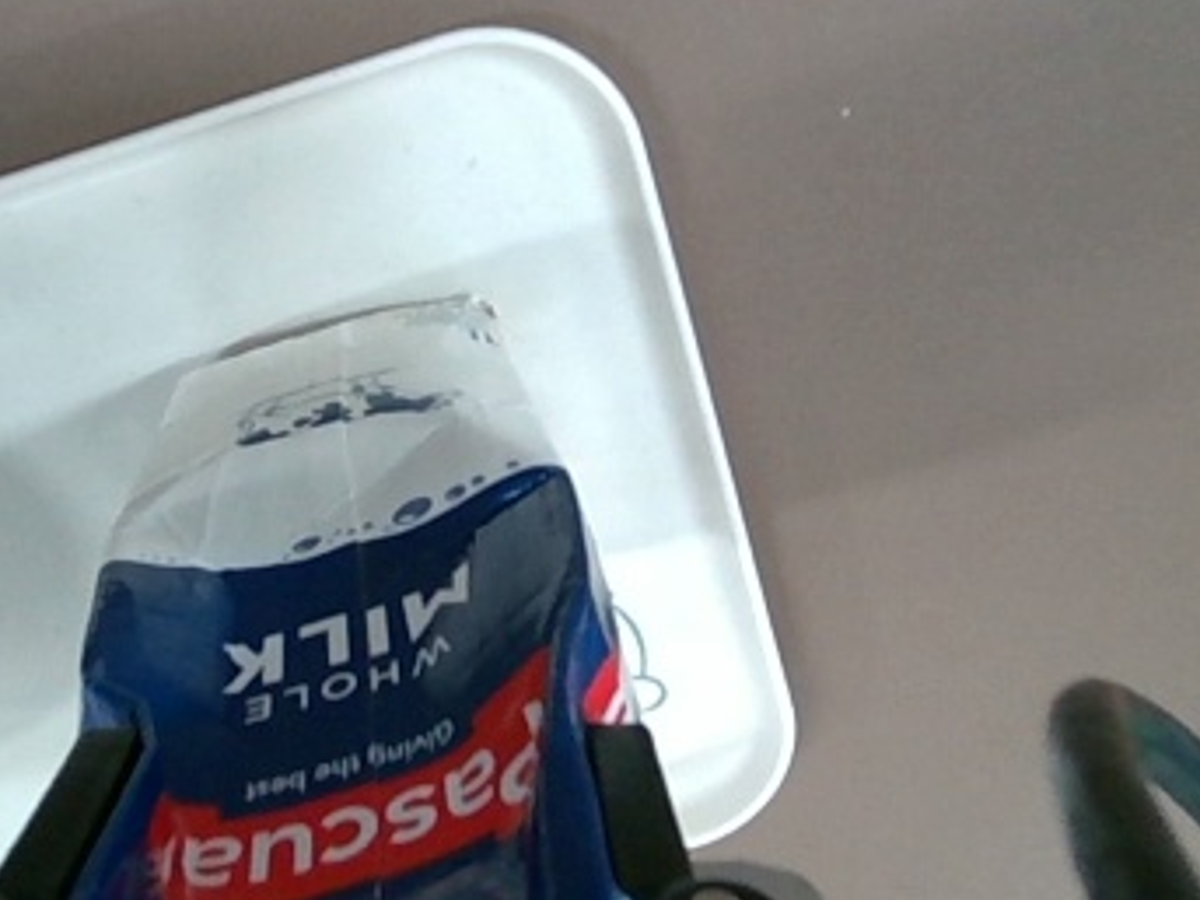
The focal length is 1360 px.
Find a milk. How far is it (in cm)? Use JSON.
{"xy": [358, 761], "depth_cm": 13.4}
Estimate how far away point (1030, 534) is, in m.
0.336
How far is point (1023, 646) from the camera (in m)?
0.348
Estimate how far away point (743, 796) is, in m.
0.351
